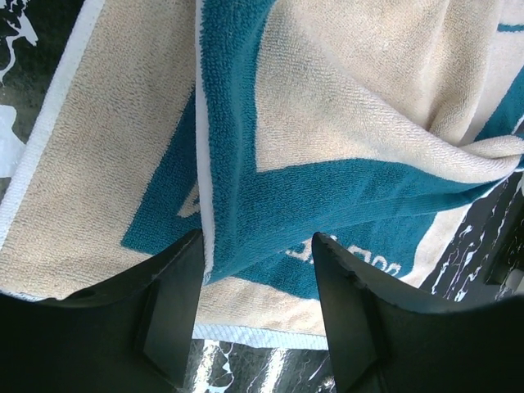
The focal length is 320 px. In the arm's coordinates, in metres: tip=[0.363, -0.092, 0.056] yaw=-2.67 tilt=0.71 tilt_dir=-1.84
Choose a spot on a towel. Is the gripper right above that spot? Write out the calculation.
Towel: pixel (260, 123)
Spot straight below the gripper: (233, 218)
Offset right in the picture ≈ 0.021 m
Offset up in the picture ≈ 0.048 m
Picture right, in the arm's axes = (cos(yaw), sin(yaw)) = (cos(-2.67), sin(-2.67)) = (-0.891, -0.454)
Picture up, in the arm's axes = (-sin(yaw), cos(yaw)) = (0.454, -0.891)
Move = offset right · picture right + offset up · picture up = 0.021 · (-0.891, -0.454) + 0.048 · (0.454, -0.891) = (0.003, -0.052) m
Target = tip + move = (0.363, -0.092) + (0.003, -0.052) = (0.366, -0.144) m
Length of the move = √(0.003² + (-0.052)²) = 0.052 m
Lined up (within 0.02 m)? 0.052 ≥ 0.02, so no
